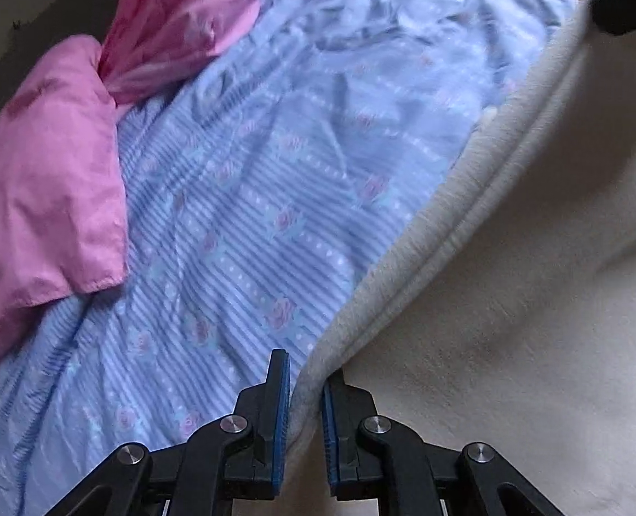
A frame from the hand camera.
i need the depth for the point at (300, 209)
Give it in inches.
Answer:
about 9.3 in
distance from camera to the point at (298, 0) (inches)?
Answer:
about 16.3 in
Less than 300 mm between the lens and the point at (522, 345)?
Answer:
yes
